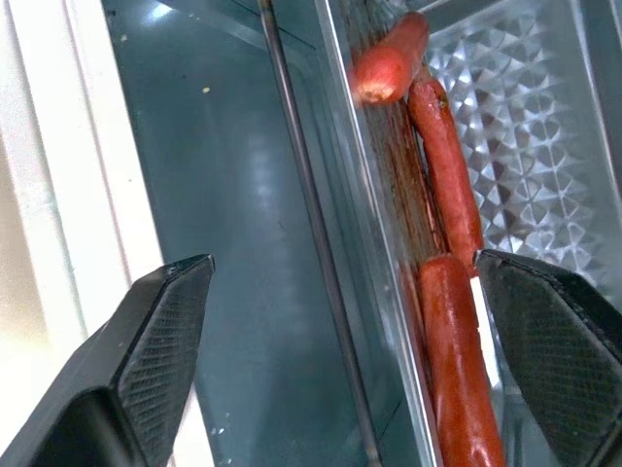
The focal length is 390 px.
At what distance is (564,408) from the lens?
68 mm

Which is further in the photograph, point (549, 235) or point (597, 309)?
point (549, 235)

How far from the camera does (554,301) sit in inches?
2.76

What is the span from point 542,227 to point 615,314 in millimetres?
226

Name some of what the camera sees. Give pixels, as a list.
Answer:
- sausage tray [442, 223]

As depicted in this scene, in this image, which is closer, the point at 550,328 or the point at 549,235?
the point at 550,328

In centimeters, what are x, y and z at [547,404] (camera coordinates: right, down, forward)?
(4.7, 3.3, 7.3)

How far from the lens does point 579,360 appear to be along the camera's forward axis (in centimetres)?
6.3

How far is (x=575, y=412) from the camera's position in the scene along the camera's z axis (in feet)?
0.213

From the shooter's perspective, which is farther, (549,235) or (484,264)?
(549,235)

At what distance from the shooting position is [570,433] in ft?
0.219

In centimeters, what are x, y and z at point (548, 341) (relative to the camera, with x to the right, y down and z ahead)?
(4.6, 2.1, 7.2)

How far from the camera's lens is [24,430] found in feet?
0.173

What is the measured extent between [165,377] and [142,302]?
0.57 inches

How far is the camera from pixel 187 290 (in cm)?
8.2

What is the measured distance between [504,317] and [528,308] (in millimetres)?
12

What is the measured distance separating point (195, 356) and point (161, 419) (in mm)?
22

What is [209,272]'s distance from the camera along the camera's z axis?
102mm
